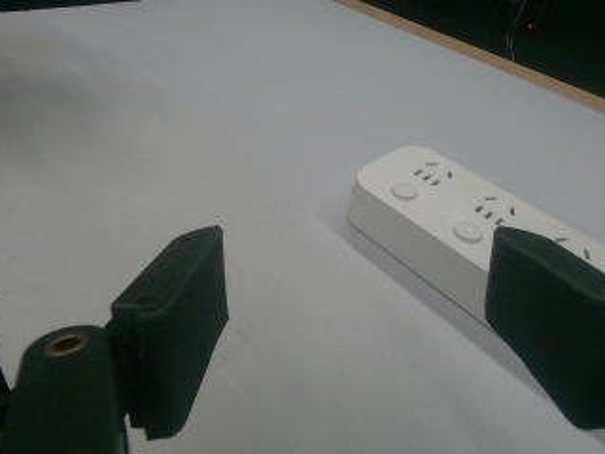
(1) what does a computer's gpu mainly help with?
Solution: graphics and parallel calculations
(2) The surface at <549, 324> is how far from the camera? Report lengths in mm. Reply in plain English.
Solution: Depth: 77 mm.
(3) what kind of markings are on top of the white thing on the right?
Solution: groups of small dark slots
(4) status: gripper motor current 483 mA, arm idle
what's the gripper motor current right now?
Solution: the gripper motor current is 483 mA.
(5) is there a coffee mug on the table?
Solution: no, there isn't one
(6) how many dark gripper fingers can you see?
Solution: two
